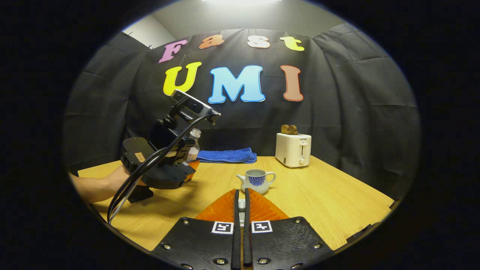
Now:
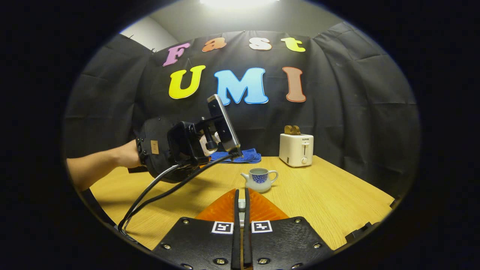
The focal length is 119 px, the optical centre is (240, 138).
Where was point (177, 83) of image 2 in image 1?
[172, 80]
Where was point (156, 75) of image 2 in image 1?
[151, 72]
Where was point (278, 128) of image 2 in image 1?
[275, 127]
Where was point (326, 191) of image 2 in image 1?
[325, 193]
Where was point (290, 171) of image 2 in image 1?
[287, 171]
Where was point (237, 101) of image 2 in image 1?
[233, 99]
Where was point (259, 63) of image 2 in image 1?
[256, 61]
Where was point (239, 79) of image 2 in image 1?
[235, 77]
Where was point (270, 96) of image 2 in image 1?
[267, 95]
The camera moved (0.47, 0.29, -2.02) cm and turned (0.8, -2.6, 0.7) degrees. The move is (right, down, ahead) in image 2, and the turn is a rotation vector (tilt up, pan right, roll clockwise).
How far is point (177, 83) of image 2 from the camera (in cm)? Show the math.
In image 1: (172, 80)
Lens distortion: too large to triangulate
Estimated depth ~ 71.7 cm
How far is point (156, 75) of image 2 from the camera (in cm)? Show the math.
In image 1: (151, 72)
Lens distortion: too large to triangulate
Estimated depth ~ 72.9 cm
